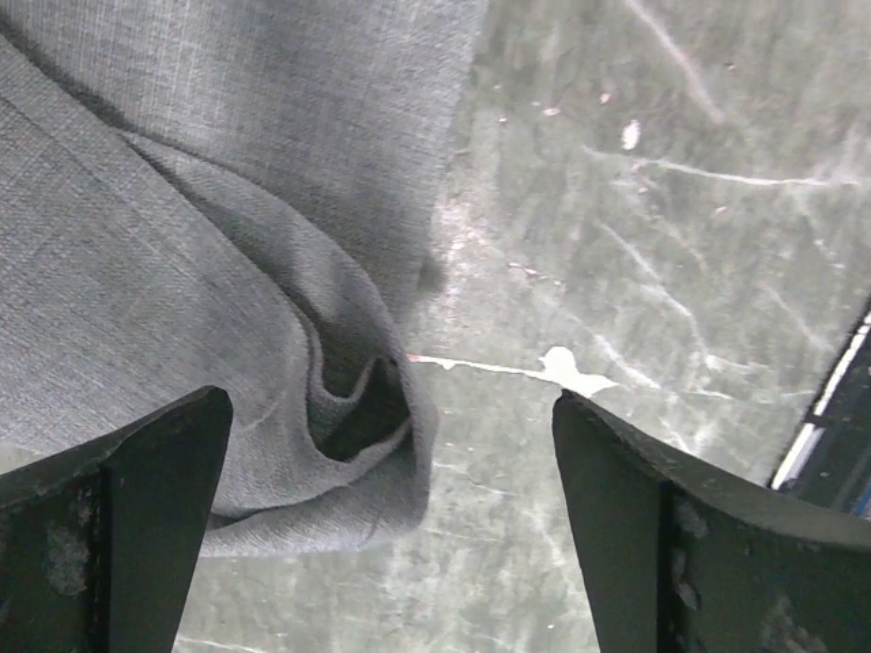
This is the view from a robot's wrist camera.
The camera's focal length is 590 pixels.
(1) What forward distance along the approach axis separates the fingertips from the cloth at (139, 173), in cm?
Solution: 4.0 centimeters.
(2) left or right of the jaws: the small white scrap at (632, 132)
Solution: Right.
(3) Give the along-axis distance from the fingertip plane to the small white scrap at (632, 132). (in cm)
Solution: 8.2 centimeters.
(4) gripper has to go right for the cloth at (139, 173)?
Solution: No.
